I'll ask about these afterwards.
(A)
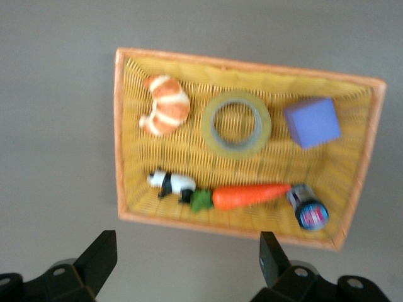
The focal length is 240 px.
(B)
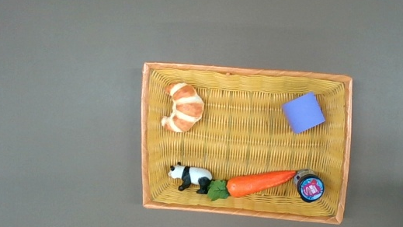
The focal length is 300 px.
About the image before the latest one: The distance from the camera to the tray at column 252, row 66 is 349 mm.
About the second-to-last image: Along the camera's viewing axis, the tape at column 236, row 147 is 411 mm out.
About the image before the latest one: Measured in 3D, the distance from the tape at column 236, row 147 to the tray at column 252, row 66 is 130 mm.
